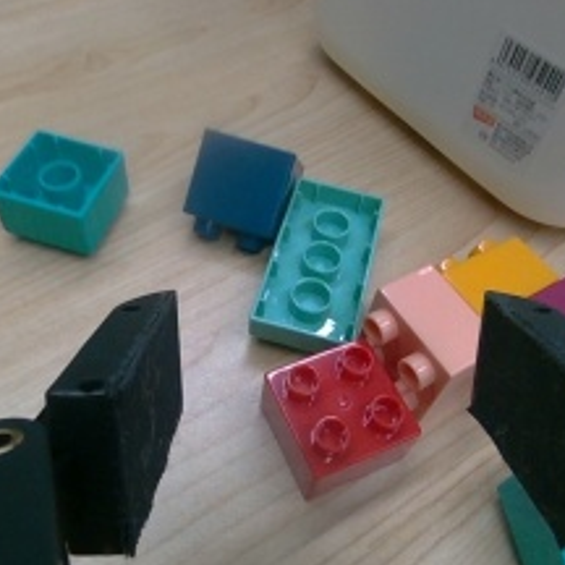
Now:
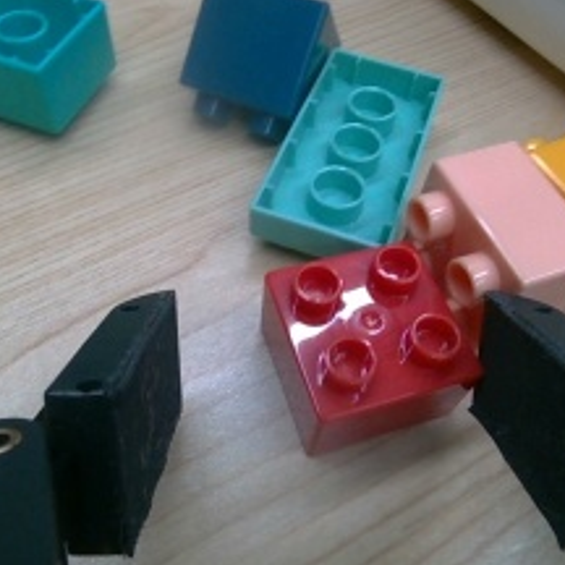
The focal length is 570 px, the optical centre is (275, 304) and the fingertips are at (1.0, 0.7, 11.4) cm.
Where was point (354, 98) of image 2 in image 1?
[318, 218]
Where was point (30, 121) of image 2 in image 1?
[67, 245]
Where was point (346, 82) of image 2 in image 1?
[310, 201]
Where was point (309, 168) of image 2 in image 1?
[289, 278]
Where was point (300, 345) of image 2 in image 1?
[292, 422]
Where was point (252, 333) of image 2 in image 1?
[253, 409]
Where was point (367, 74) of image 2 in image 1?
[326, 196]
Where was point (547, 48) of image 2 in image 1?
[462, 165]
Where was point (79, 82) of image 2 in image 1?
[105, 214]
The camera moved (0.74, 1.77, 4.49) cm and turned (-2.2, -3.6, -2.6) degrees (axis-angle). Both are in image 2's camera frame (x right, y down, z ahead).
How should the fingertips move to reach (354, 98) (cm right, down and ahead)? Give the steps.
Same point in image 1: (318, 218)
Lens distortion: small
With the camera's turn undone = (318, 218) rotated by (2.2, 3.6, 2.6) degrees = (359, 198)
Parallax in y = 198 − 98 = 100 px
Pixels from centre = 198 − 304 = -106 px
Depth = (focal length × move down − pixels from centre × move ahead) / parallax = (570 × 1.77 − (-106) × 4.49) / 100 = (1008.9 − (-475.94)) / 100 = 1484.84 / 100 = 14.8 cm
Right of the camera = (x − centre x) × depth / focal length = (354 − 275) × 14.8 / 570 = 2.1 cm
Down from the camera = (y − centre y) × depth / focal length = (98 − 304) × 14.8 / 570 = -5.3 cm
Offset = (right, down, depth) − fingertips = (2.1, -5.3, 14.8) − (1.0, 0.7, 11.4) = (1.1, -6.0, 3.4) cm
Would closing now pinch that exact spot? no
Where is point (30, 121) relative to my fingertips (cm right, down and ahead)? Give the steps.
Same point in image 1: (67, 245)
Lens distortion: small
With the camera's turn undone = (67, 245) rotated by (2.2, 3.6, 2.6) degrees = (109, 216)
Parallax in y = 216 − 121 = 95 px
Pixels from centre = 216 − 304 = -88 px
Depth = (focal length × move down − pixels from centre × move ahead) / parallax = (570 × 1.77 − (-88) × 4.49) / 95 = (1008.9 − (-395.12)) / 95 = 1404.02 / 95 = 14.8 cm
Right of the camera = (x − centre x) × depth / focal length = (30 − 275) × 14.8 / 570 = -6.4 cm
Down from the camera = (y − centre y) × depth / focal length = (121 − 304) × 14.8 / 570 = -4.8 cm
Offset = (right, down, depth) − fingertips = (-6.4, -4.8, 14.8) − (1.0, 0.7, 11.4) = (-7.4, -5.5, 3.4) cm
Would closing now pinch that exact spot? no
